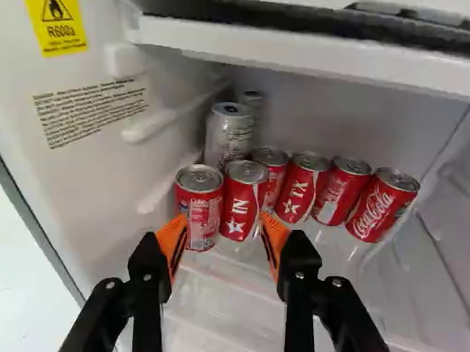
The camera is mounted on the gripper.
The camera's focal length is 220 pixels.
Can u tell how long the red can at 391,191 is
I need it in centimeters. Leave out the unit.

10.7

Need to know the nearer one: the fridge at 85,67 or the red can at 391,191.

fridge

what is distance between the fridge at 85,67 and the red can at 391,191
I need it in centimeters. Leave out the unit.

33.9

